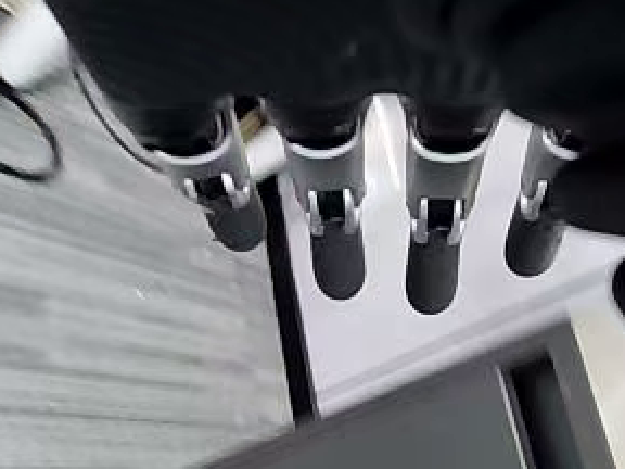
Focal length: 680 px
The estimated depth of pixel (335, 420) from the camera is 41.5 cm.
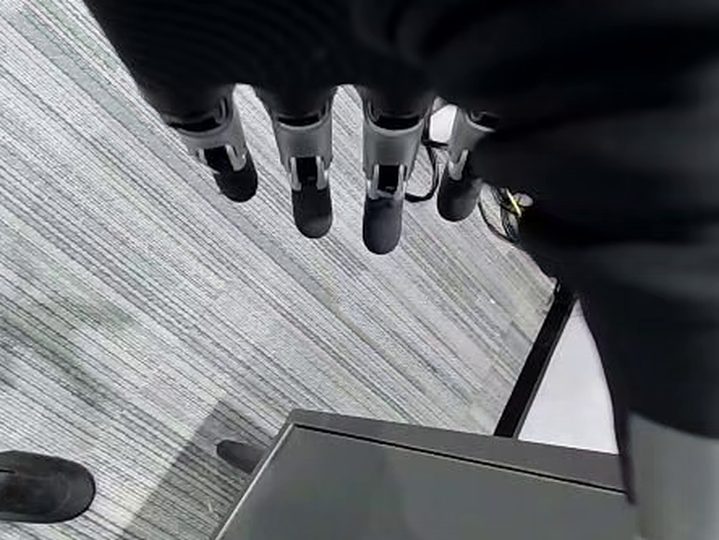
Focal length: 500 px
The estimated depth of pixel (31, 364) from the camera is 55.5 cm.
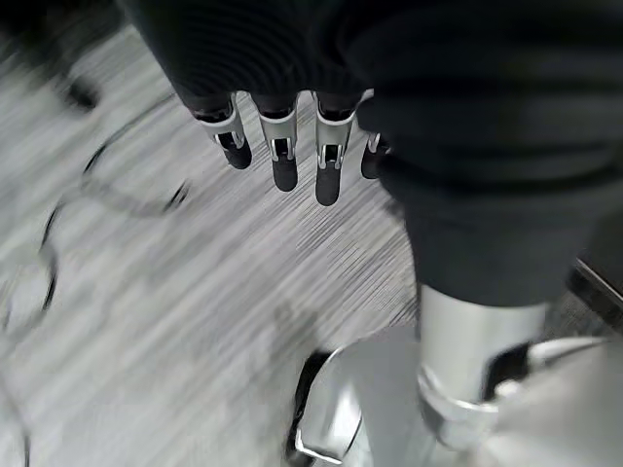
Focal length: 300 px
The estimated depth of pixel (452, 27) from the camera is 6.7 cm.
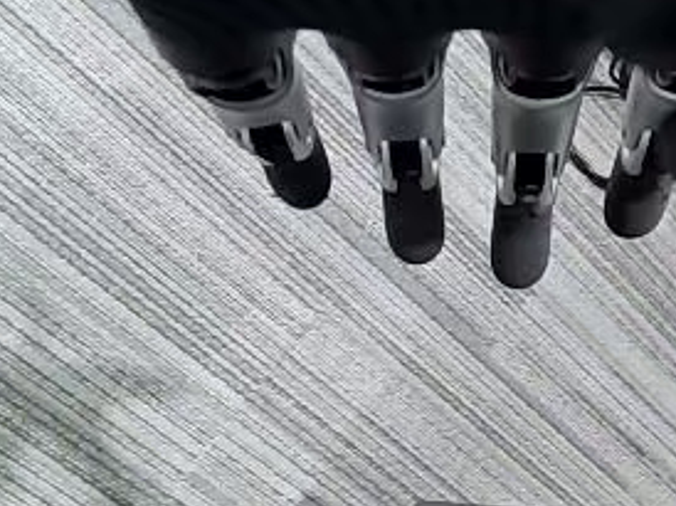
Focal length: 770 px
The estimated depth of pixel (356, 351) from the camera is 68.0 cm.
